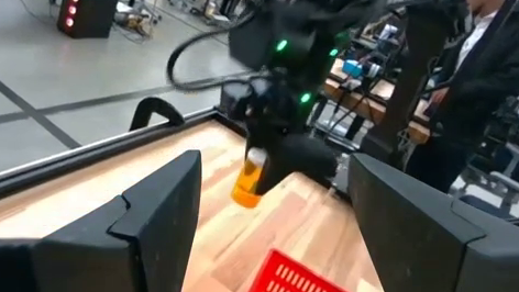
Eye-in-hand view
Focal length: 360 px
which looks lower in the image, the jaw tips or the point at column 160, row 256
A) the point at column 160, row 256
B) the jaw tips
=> A) the point at column 160, row 256
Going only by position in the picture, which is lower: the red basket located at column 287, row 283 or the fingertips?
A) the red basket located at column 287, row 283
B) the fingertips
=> A) the red basket located at column 287, row 283
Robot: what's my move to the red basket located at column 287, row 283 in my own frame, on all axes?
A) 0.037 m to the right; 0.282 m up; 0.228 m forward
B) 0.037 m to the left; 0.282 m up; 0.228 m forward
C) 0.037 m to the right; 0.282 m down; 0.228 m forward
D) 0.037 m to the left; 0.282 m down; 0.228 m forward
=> C) 0.037 m to the right; 0.282 m down; 0.228 m forward
